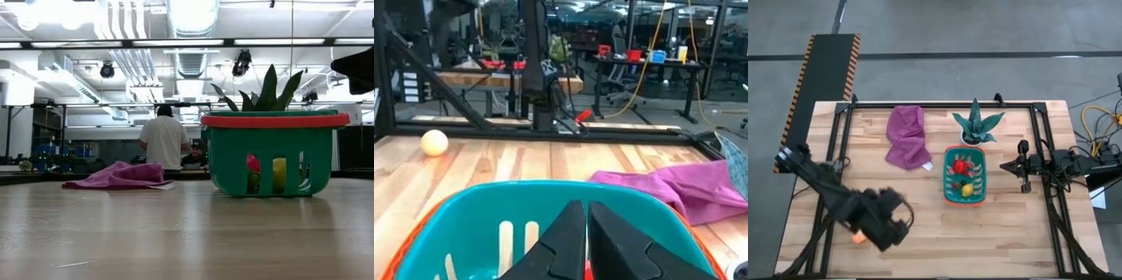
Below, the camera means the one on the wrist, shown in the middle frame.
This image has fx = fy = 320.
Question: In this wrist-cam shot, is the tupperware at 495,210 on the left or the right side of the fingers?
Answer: For alignment with the tupperware at 495,210, the direction of travel is left.

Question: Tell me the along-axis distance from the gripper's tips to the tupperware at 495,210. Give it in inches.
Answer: Looking down the gripper's axis, the fingertips are behind the tupperware at 495,210 by 7.3 inches.

